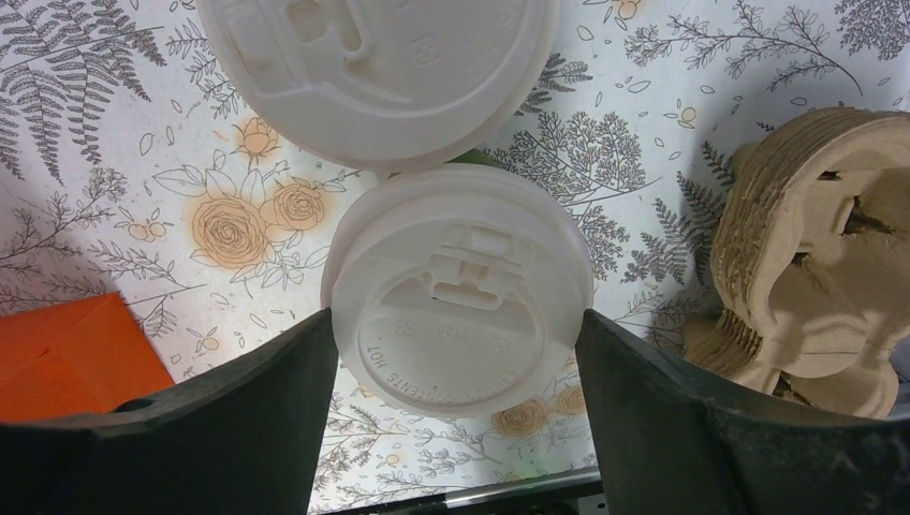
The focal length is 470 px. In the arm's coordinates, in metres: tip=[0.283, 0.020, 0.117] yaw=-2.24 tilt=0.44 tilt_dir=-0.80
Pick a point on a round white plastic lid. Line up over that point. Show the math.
Round white plastic lid: at (459, 276)
Going straight down, the gripper lands at: (456, 319)
Offset right in the picture ≈ 0.001 m
Offset up in the picture ≈ 0.018 m
Picture right, in the arm's axes = (cos(yaw), sin(yaw)) = (cos(-2.24), sin(-2.24)) = (-0.620, -0.784)
Picture up, in the arm's axes = (-sin(yaw), cos(yaw)) = (0.784, -0.620)
Move = offset right × picture right + offset up × picture up = 0.001 × (-0.620, -0.784) + 0.018 × (0.784, -0.620) = (0.013, -0.012) m
New position = tip + move = (0.283, 0.020) + (0.013, -0.012) = (0.296, 0.008) m
Length of the move = √(0.013² + (-0.012)²) = 0.018 m
Already lined up (within 0.02 m)? 0.018 < 0.02, so yes
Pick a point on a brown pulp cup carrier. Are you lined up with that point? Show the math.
Brown pulp cup carrier: at (810, 254)
Going straight down, the gripper lands at: (456, 319)
Offset right in the picture ≈ 0.192 m
Offset up in the picture ≈ -0.022 m, after correcting for the viewing angle (in raw pixels, the point is above the landing spot)
Picture right, in the arm's axes = (cos(yaw), sin(yaw)) = (cos(-2.24), sin(-2.24)) = (-0.620, -0.784)
Picture up, in the arm's axes = (-sin(yaw), cos(yaw)) = (0.784, -0.620)
Move = offset right × picture right + offset up × picture up = 0.192 × (-0.620, -0.784) + (-0.022) × (0.784, -0.620) = (-0.136, -0.137) m
New position = tip + move = (0.283, 0.020) + (-0.136, -0.137) = (0.147, -0.117) m
Length of the move = √((-0.136)² + (-0.137)²) = 0.193 m
Lined up (within 0.02 m)? 0.193 ≥ 0.02, so no
